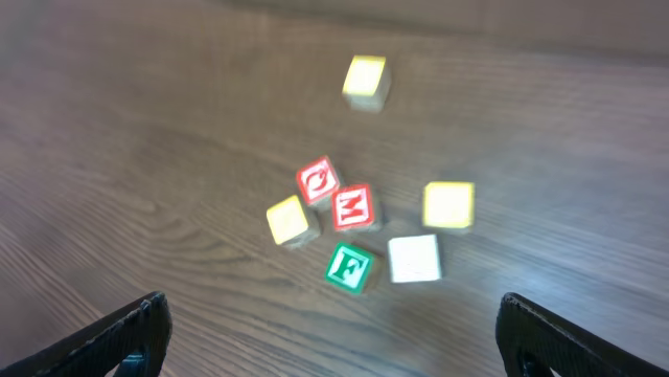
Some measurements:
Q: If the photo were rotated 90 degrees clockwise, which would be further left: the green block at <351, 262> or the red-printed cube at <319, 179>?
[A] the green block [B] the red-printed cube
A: A
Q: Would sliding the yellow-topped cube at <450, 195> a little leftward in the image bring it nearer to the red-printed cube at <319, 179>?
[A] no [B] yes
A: B
